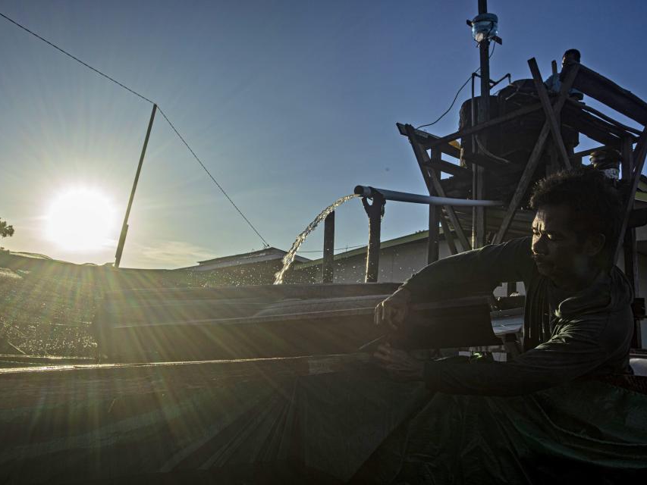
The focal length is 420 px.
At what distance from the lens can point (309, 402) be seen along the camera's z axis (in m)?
1.69

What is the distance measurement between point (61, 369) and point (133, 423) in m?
0.35

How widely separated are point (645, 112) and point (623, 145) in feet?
1.61

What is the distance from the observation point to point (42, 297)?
473cm

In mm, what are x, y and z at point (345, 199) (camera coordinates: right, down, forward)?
(254, -491, 4820)

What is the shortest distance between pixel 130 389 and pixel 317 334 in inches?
73.0

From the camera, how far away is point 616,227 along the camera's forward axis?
2058 millimetres

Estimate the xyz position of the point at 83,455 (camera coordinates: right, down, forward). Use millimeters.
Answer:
(-775, 689, 1370)

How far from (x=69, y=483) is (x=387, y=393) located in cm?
114

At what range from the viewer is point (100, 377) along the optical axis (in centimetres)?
150

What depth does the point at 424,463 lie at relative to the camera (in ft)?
5.30

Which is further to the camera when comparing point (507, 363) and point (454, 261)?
point (454, 261)

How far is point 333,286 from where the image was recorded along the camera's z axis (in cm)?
398

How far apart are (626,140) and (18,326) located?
26.3 feet

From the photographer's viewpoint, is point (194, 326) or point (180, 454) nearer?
point (180, 454)

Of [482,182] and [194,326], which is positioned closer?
[194,326]

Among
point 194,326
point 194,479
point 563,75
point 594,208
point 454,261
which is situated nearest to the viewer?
point 194,479

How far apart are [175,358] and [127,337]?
1.36ft

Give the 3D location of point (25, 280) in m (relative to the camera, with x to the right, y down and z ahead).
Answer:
(-3.26, 0.42, 4.67)

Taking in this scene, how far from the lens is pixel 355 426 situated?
5.43 feet

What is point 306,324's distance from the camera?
3091mm

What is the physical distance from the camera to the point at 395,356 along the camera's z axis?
5.88ft

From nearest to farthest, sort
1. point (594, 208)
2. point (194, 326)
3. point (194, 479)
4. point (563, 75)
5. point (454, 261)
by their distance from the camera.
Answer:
point (194, 479) < point (594, 208) < point (454, 261) < point (194, 326) < point (563, 75)
